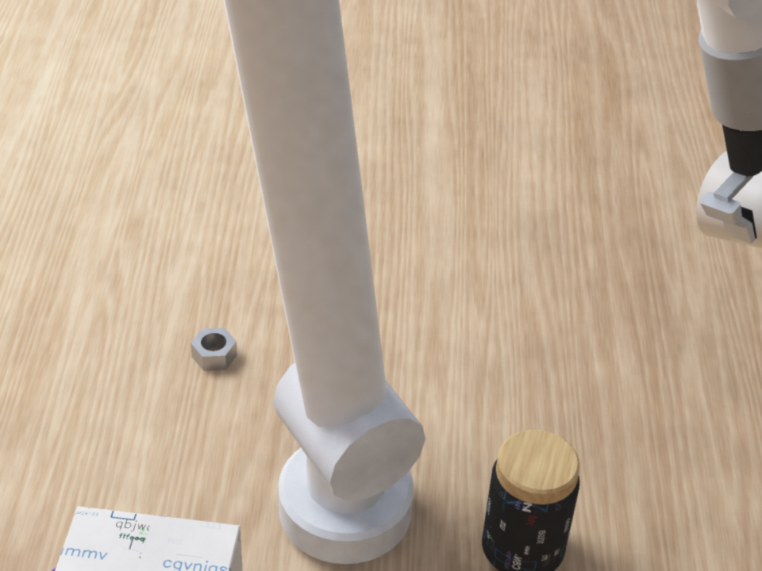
Along the viewing direction, how far away is the nut at 213,341? Report lengths in centimeters. Digits only.
=> 113.4
hey which is further back, the jar at 531,502 or the spot at 467,178
=> spot at 467,178
Is the spot at 294,108 farther from the camera than the spot at 379,562, or is it the other way around?
=> spot at 379,562
Which one is less deep in the scene, the spot at 449,138 or the spot at 240,366?
=> spot at 240,366
Could you check if the spot at 489,515 is closer to the camera than 72 cm?
=> no
From this vantage point, how far off is the spot at 331,453? Report lengths in centimeters. Digits only.
=> 90.5
How long would a straight line from the nut at 213,341 to the jar at 531,502 be? Report lengths in centimeters. Digits only.
=> 33.4
